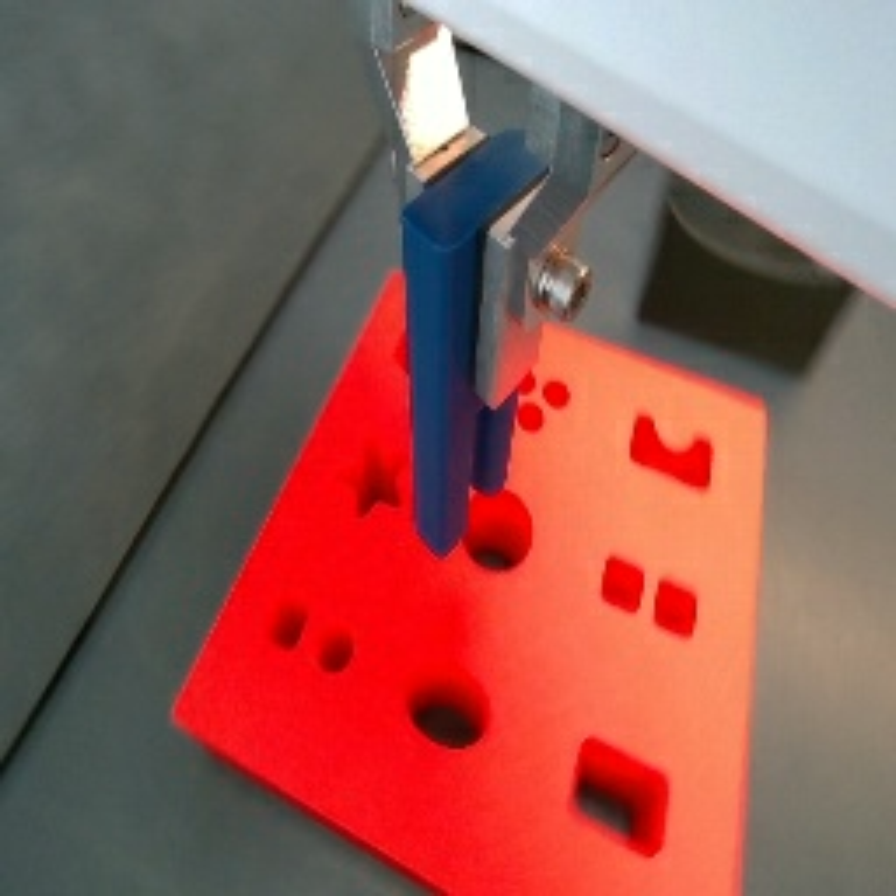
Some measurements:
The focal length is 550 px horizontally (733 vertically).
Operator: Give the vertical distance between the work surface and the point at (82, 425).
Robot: about 48 mm
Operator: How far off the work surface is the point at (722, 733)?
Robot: about 50 mm
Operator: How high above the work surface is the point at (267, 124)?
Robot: about 61 mm
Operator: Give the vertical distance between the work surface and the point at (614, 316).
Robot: about 0 mm
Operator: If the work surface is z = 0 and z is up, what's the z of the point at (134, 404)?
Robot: about 36 mm
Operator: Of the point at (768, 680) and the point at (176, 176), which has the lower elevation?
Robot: the point at (768, 680)
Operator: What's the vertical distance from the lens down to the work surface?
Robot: about 289 mm
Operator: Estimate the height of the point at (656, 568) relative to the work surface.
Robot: about 50 mm
